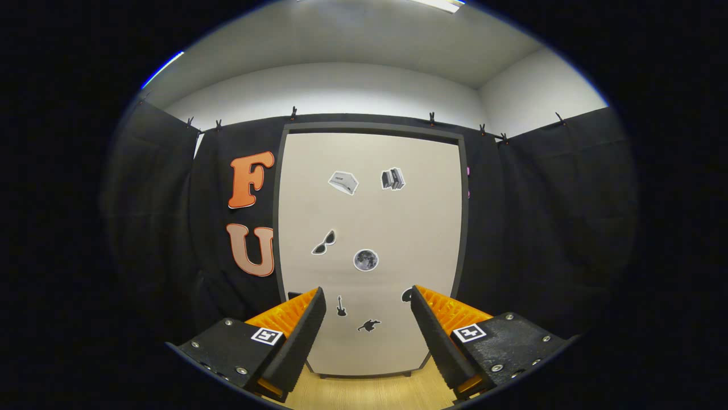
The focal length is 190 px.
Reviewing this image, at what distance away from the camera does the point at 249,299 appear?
2.691 feet

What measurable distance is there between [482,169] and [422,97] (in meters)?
0.893

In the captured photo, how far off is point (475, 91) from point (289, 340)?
2330mm

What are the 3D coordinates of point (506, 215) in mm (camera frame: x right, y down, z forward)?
(840, 21, 915)

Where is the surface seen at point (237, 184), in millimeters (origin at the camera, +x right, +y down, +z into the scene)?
(-764, -185, 881)

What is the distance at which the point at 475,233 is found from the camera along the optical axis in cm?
99.8

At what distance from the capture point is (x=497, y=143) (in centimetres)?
98.4

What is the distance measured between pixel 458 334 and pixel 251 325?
0.349 ft

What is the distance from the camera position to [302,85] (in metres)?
1.139

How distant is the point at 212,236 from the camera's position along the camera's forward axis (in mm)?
826

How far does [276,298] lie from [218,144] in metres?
1.207

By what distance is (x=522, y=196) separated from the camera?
2.644 ft

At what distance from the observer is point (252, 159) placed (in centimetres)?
91.1

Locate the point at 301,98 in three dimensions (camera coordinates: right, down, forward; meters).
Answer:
(-0.527, -1.024, 1.137)

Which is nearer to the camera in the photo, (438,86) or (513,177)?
(513,177)

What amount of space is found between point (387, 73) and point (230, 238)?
76.65 inches

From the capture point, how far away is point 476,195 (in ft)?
3.354

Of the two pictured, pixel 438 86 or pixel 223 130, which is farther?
pixel 438 86

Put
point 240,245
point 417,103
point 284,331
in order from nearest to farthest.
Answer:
point 284,331 → point 240,245 → point 417,103

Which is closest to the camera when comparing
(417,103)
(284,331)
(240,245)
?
(284,331)

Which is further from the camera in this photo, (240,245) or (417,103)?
(417,103)

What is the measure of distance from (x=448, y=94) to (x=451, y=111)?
10.60 inches

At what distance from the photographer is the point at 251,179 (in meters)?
0.893
